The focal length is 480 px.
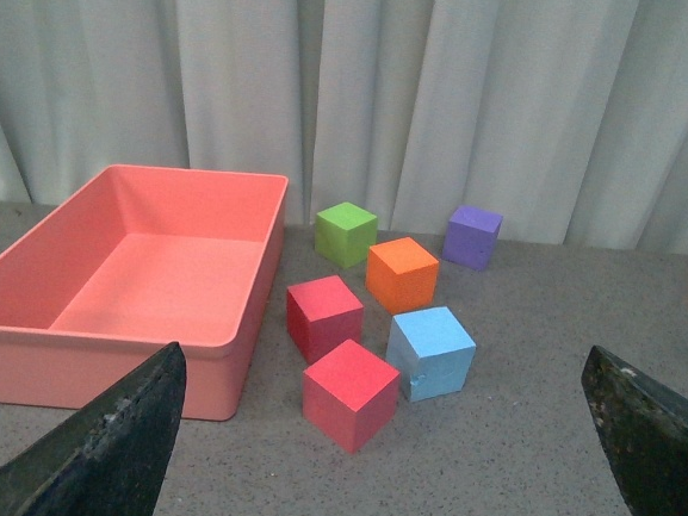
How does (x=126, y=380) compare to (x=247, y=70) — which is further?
(x=247, y=70)

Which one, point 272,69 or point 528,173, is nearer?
point 272,69

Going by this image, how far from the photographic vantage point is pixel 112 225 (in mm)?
633

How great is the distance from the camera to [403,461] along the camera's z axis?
0.391 metres

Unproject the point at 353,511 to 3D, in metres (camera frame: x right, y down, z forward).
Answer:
(0.007, 0.192, 0.351)

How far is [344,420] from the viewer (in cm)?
37.8

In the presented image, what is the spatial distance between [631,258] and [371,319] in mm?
439

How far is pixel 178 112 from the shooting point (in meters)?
0.679

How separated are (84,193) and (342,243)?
1.051 ft

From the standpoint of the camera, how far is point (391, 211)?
0.737 metres

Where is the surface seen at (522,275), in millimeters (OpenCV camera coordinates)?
(245, 25, 654)

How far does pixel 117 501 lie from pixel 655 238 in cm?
84.5

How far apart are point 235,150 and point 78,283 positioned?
276 mm

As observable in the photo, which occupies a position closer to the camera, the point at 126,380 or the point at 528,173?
the point at 126,380

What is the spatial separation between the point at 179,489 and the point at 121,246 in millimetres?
392

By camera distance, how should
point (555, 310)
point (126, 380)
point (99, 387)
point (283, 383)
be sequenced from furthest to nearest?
1. point (555, 310)
2. point (283, 383)
3. point (99, 387)
4. point (126, 380)

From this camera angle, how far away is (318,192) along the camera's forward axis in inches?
27.67

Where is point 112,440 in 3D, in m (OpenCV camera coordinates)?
(-0.035, 0.028, 0.070)

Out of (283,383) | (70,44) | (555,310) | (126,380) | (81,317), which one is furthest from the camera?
(70,44)

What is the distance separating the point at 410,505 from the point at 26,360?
32.4 cm

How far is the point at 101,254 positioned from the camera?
605 millimetres

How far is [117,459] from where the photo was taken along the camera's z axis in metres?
0.072

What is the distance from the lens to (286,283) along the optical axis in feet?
1.982
